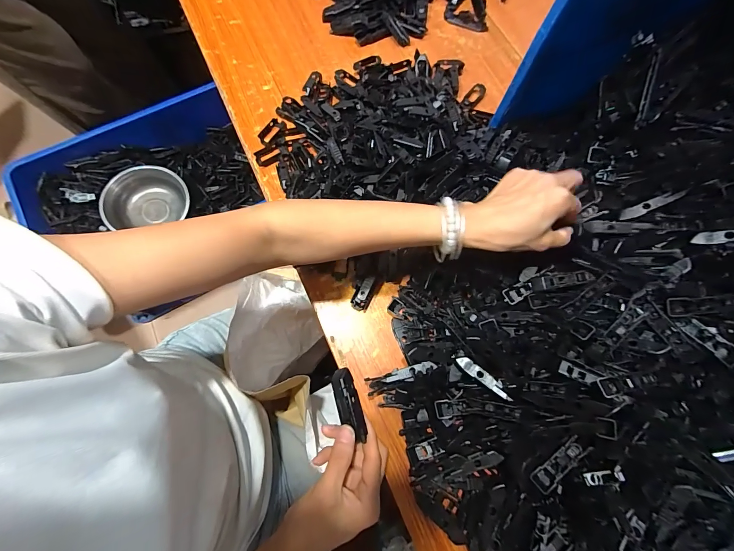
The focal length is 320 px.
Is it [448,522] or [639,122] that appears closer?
[448,522]

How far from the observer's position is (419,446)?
0.361m

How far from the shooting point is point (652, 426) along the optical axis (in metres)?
0.314

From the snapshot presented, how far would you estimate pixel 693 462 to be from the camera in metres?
0.313

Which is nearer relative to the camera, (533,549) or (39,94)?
(533,549)

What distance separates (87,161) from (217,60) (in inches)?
22.75

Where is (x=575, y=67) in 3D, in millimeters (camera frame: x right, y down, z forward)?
(260, -259, 399)

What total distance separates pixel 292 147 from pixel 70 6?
73.3 centimetres

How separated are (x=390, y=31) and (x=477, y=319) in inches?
20.50

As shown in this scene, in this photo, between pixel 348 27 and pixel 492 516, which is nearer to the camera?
pixel 492 516

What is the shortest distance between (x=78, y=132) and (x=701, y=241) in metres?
1.246

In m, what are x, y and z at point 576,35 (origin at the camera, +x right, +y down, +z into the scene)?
(0.240, -0.275, 0.365)

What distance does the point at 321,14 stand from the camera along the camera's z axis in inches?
22.41

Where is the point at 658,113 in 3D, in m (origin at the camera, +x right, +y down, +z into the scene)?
(0.348, -0.194, 0.381)

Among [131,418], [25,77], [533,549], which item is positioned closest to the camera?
[131,418]

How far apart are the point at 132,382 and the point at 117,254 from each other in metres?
0.087

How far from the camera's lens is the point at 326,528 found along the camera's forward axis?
0.845 ft

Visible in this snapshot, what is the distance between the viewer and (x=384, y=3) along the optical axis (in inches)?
22.24

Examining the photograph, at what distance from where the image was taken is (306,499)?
0.262 m

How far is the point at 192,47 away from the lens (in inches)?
35.07

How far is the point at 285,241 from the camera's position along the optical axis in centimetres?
30.3

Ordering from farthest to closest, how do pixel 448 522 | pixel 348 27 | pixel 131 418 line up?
1. pixel 348 27
2. pixel 448 522
3. pixel 131 418

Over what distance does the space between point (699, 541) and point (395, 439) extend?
1.023ft
